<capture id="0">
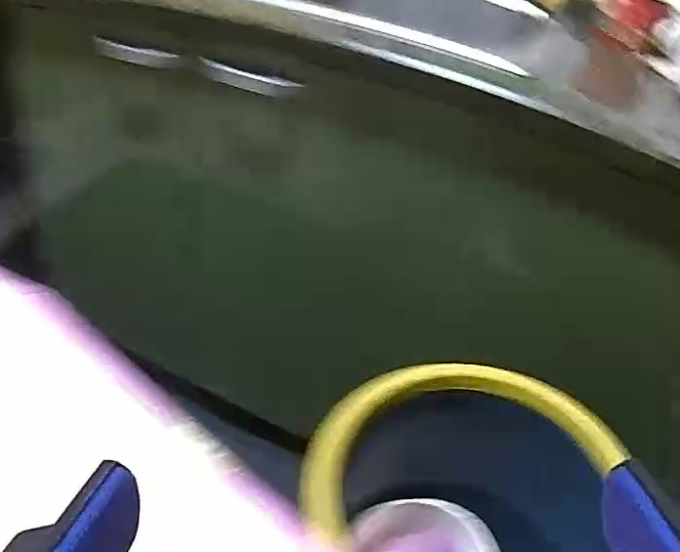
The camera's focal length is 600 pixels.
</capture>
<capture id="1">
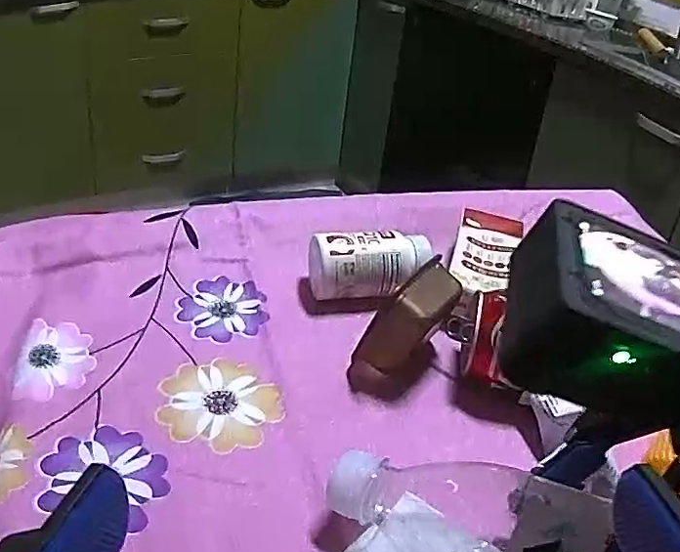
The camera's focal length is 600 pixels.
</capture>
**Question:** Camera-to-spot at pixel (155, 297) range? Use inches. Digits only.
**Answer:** 16.3

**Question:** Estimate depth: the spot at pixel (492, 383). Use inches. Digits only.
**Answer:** 13.7

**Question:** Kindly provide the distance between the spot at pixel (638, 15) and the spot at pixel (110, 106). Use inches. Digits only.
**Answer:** 62.4

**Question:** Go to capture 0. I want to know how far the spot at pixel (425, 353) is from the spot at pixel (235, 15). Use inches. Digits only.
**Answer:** 20.2

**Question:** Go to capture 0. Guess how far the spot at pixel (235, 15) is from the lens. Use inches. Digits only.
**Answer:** 26.1

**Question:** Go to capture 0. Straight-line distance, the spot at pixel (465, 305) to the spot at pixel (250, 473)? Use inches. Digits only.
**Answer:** 22.9

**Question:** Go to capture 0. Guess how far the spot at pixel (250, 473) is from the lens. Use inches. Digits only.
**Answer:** 42.9

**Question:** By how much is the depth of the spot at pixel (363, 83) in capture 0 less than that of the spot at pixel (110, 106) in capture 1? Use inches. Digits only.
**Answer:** 40.8

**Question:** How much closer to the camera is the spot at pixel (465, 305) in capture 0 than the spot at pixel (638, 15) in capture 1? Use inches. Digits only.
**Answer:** 28.9

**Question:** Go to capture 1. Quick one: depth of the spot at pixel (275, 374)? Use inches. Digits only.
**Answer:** 14.3

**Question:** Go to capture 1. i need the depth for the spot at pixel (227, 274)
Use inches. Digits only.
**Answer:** 17.3

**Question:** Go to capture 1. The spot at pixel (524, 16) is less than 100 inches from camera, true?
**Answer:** yes

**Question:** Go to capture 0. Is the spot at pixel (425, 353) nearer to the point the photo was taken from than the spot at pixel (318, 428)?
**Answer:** yes

